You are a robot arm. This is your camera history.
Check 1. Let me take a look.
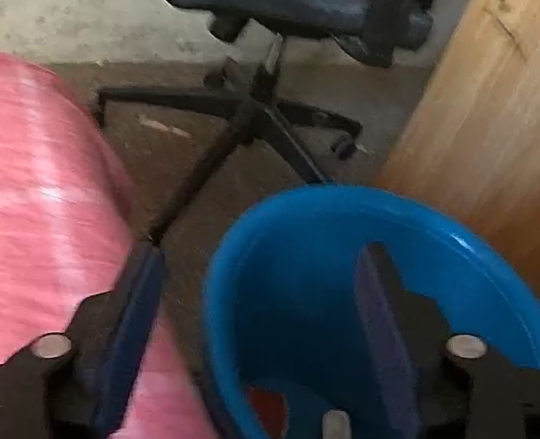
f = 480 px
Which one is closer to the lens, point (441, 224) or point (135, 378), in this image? Point (135, 378) is in front.
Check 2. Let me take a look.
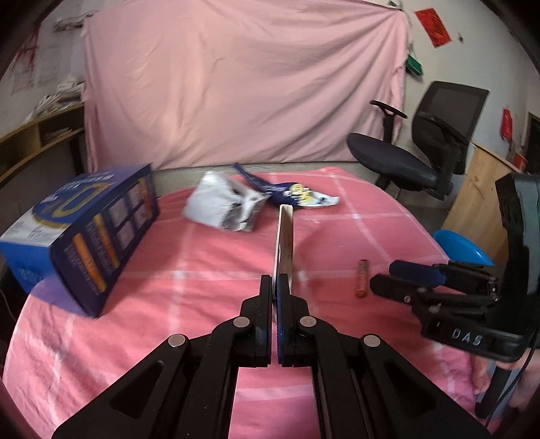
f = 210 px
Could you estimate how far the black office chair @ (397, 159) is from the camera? The depth is 620 millimeters.
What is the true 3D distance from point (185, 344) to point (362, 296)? Looks like 146 millimeters.
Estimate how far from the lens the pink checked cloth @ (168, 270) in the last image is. I'd estimate 163 millimeters.
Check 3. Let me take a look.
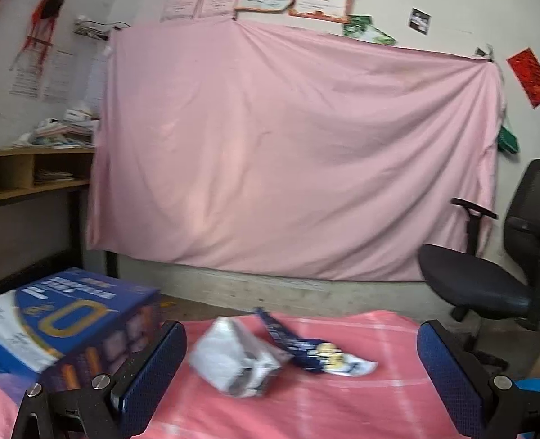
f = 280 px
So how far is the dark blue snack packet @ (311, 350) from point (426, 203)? 1026 millimeters
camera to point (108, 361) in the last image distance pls Roughly 179 millimeters.
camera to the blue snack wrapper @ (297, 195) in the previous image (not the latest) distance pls About 258 millimeters from the camera.
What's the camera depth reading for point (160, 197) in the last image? 1158 millimeters or so.
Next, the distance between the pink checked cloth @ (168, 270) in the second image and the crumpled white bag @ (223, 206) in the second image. Estimated: 79 millimeters.
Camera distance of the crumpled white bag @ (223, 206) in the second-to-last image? Looks like 193 millimeters.
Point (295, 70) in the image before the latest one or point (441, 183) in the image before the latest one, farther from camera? Point (295, 70) in the image before the latest one, I'd say.
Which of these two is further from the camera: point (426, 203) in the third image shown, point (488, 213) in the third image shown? Point (426, 203) in the third image shown sits farther back.
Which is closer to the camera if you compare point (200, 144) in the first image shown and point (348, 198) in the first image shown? The closer one is point (348, 198) in the first image shown.
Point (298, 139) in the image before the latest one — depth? It's 1064 millimeters away.
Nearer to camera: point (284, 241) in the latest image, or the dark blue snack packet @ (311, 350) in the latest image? It looks like the dark blue snack packet @ (311, 350) in the latest image is nearer.
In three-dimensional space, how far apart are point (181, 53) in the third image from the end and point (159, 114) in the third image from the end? I'd say 274 millimeters.
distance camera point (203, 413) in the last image Roughly 182 millimeters from the viewpoint.
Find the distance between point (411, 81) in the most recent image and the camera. Looks like 989 millimeters.
